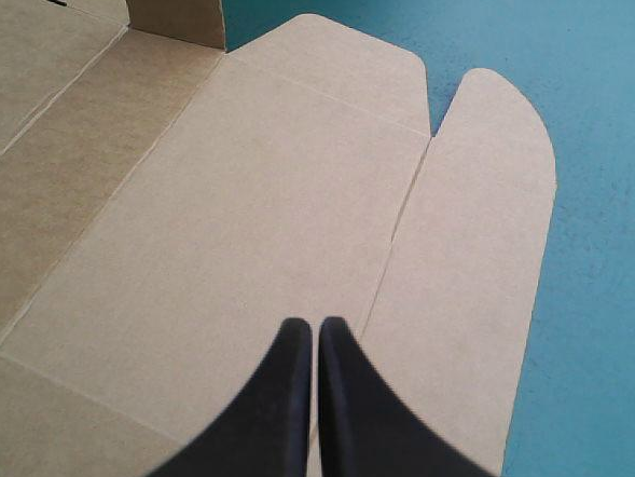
1. Less than 800 millimeters from the camera: is that where the box seen at column 233, row 220 is? True or false?
True.
2. Less than 100 millimeters from the camera: is that where point column 1, row 175 is? True or false?
False.
3. Less than 900 millimeters from the camera: is that where point column 18, row 15 is? True or false?
True.
4. Less than 200 millimeters from the camera: is that where point column 451, row 150 is? True or false?
False.
5. Less than 200 millimeters from the camera: is that where point column 455, row 92 is? True or false?
False.
